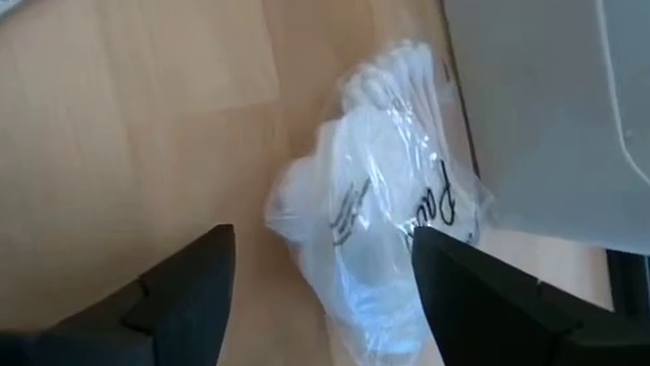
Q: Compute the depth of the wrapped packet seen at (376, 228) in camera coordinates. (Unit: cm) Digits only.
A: 13.4
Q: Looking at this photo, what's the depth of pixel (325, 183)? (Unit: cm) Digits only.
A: 12.3
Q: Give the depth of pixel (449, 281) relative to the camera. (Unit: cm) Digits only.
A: 9.0
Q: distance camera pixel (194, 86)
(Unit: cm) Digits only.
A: 11.0
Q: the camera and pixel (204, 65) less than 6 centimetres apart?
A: No
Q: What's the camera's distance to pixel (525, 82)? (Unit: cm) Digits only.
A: 16.5
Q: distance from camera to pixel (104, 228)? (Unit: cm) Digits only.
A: 9.5
